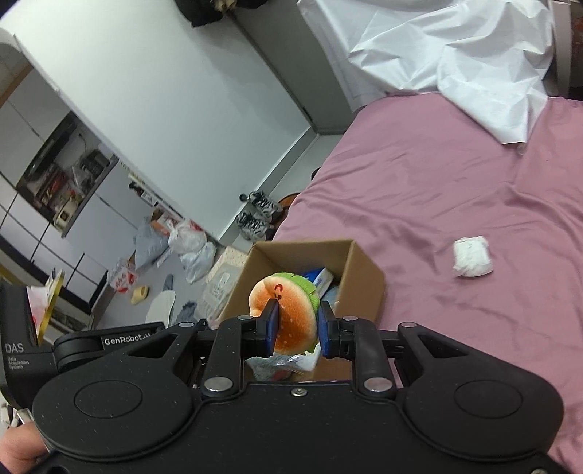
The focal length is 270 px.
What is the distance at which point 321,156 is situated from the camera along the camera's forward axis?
1.467m

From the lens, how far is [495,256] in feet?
0.785

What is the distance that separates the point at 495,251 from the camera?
0.796ft

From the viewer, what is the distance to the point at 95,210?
183.0 centimetres

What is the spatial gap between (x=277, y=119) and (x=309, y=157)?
294 millimetres

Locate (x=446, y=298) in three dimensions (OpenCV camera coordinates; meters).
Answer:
(0.157, 0.061, 0.254)

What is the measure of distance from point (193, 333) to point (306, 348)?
0.062m

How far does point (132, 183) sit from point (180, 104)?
22.20 inches

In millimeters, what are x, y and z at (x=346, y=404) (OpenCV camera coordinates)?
(11, 36, 51)

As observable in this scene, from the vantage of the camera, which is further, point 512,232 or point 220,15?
point 220,15

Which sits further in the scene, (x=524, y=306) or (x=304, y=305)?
(x=524, y=306)

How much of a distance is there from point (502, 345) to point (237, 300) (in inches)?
11.82

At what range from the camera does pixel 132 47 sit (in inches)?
33.04

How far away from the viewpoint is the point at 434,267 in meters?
0.282

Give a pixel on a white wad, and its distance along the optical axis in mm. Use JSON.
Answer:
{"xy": [472, 257], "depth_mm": 234}

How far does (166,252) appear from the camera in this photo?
1.848m

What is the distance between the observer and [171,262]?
5.667 feet

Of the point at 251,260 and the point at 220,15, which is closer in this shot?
the point at 251,260
